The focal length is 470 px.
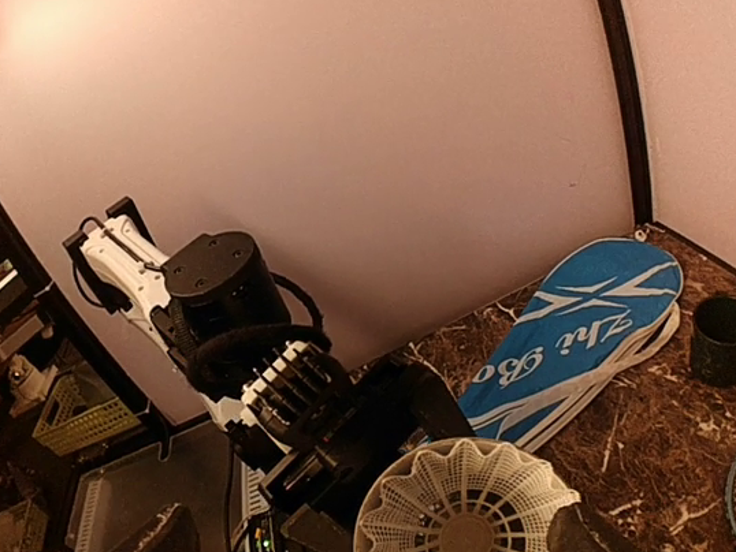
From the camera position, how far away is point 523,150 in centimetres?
72.5

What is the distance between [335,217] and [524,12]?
1.438ft

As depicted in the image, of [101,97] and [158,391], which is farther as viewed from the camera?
[158,391]

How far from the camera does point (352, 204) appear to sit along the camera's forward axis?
2.285 ft

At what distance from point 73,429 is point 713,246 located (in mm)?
1279

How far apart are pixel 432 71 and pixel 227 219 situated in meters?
0.367

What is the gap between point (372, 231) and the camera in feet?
2.373

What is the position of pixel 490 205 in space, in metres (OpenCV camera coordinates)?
(0.202, -0.118, 0.755)

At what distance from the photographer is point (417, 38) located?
1.996 feet

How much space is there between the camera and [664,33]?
563 mm

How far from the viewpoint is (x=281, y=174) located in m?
0.650

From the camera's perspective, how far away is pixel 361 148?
662mm

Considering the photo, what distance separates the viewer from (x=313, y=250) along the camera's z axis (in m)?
0.714

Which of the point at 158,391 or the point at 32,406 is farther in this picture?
the point at 32,406

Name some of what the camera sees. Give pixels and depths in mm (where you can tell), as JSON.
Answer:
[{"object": "white shuttlecock", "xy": [460, 536], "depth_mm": 127}, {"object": "small dark cup", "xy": [725, 338]}]

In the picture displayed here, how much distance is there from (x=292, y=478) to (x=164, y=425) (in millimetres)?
685

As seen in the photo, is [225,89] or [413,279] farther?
[413,279]

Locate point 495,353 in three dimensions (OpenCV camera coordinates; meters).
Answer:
(0.184, 0.110, 0.650)
